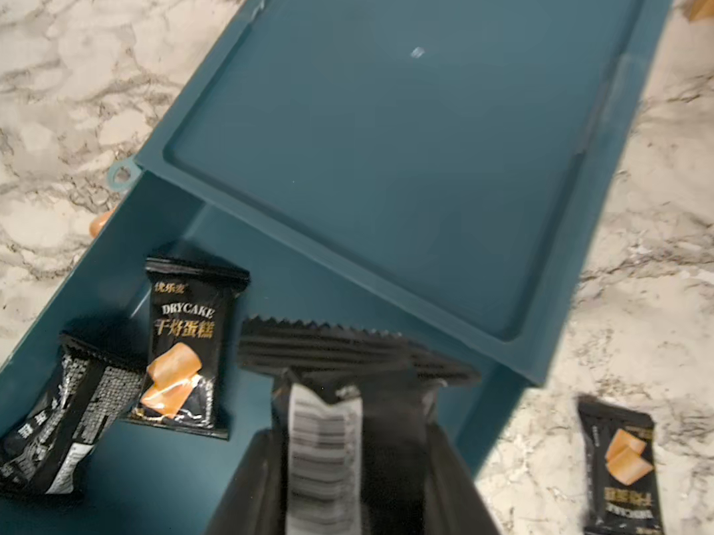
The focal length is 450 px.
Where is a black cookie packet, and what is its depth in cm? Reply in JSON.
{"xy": [197, 291], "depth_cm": 23.3}
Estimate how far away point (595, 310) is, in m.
0.37
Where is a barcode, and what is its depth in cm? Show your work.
Location: (322, 515)
Endpoints: (288, 471), (360, 471)
Size in pixels = 360 - 288 = 72 px
Real size ≈ 1.3 cm
Depth = focal length · real size / size in pixels = 450 · 1.3 / 72 = 8.1 cm
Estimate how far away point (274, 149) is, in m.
0.20
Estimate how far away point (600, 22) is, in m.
0.20
